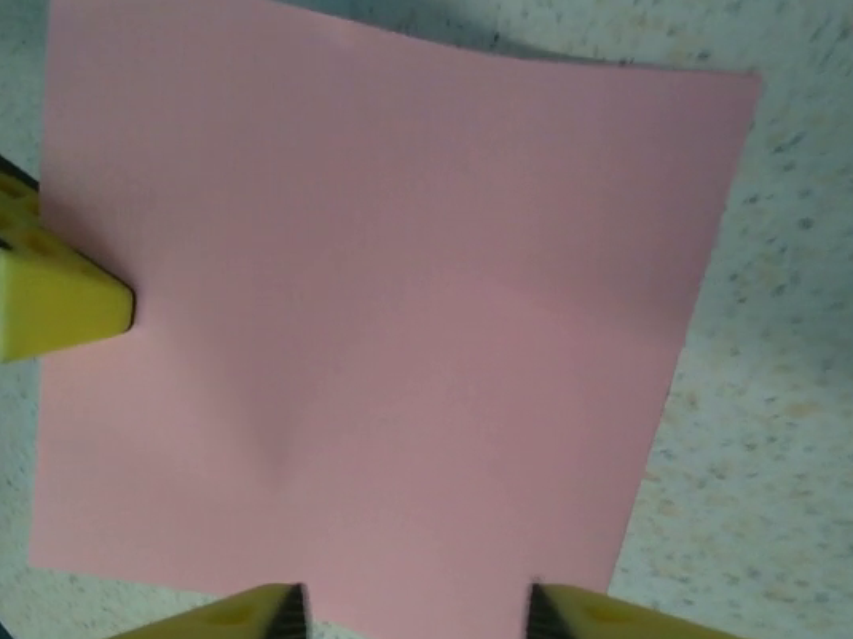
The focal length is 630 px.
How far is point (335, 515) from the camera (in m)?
0.224
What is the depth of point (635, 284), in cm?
17.3
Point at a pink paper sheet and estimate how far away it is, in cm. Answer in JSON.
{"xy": [413, 260], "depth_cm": 20.4}
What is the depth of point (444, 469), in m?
0.207
